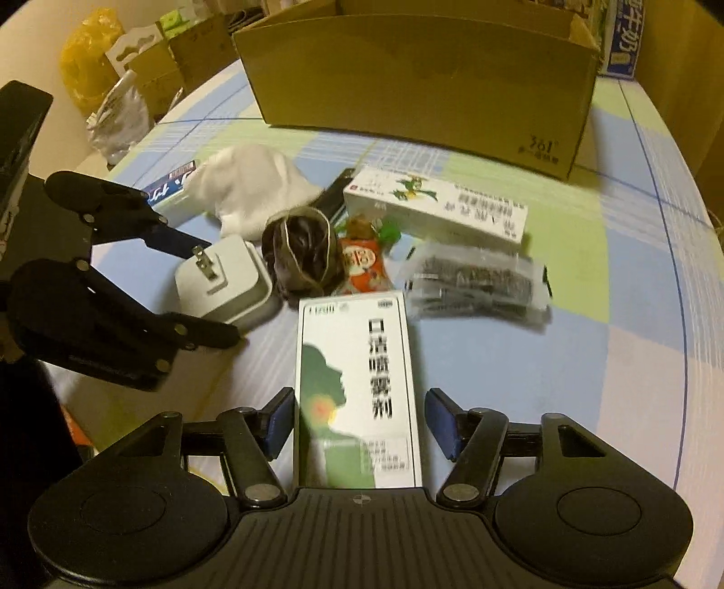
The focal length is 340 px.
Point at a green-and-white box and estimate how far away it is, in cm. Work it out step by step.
Position in the image: (358, 390)
Edges: (295, 392), (413, 389)
Size in pixels = √((413 - 295)² + (392 - 389)²) = 118 px
Real size ≈ 4.9 cm
Distance from the camera = focal length · real size / size in pixels = 340 · 4.9 / 118 = 14.1 cm
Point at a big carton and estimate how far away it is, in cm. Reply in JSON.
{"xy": [421, 73], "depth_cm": 22.4}
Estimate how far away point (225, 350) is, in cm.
21.0
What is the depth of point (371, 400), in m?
0.13
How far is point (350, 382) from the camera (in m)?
0.14
